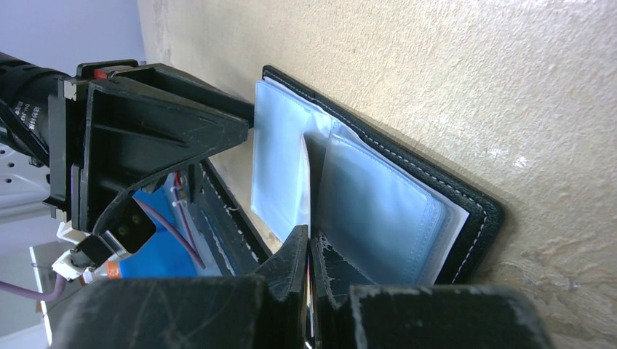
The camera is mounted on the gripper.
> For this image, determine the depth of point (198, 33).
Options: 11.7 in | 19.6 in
11.7 in
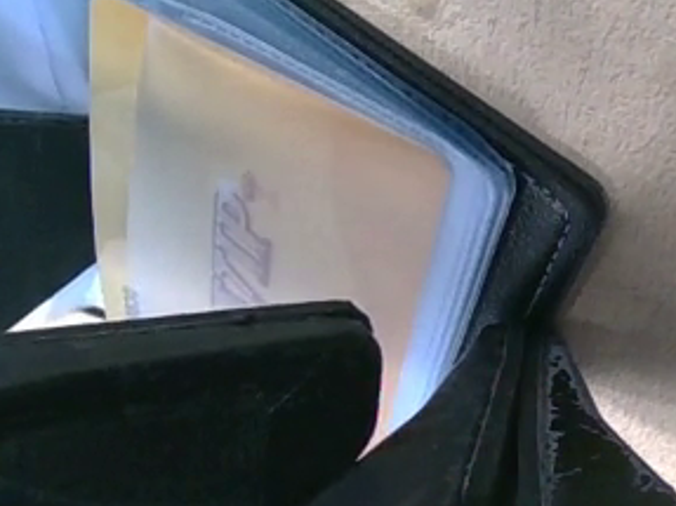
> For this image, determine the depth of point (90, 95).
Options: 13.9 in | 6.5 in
6.5 in
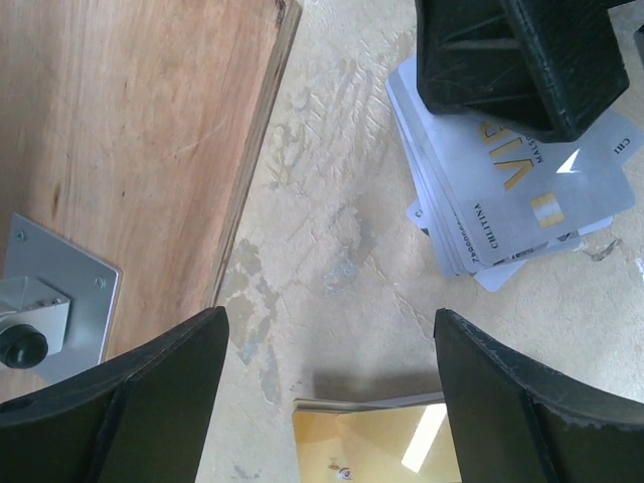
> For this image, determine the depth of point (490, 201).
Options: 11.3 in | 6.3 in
6.3 in
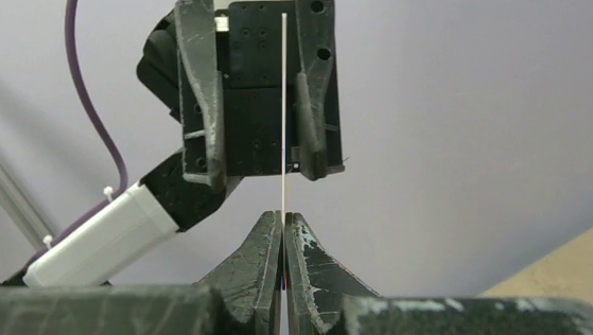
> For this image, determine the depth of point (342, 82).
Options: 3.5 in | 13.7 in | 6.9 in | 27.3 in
27.3 in
